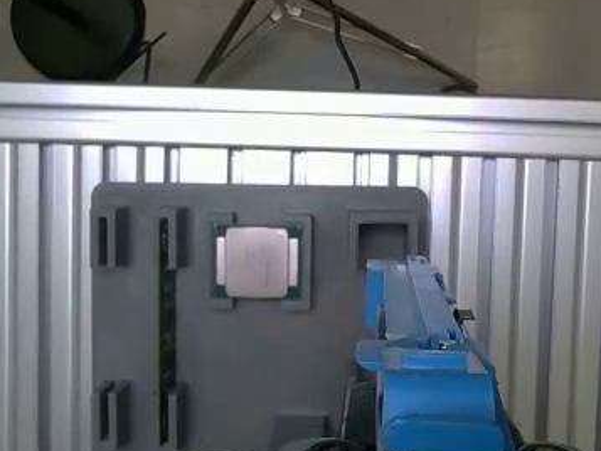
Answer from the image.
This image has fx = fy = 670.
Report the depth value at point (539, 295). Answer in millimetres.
410 mm.
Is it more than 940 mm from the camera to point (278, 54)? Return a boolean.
True
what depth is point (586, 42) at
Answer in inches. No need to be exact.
47 in.
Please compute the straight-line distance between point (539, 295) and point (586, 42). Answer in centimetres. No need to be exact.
94 cm.
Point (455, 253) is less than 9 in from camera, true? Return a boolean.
False
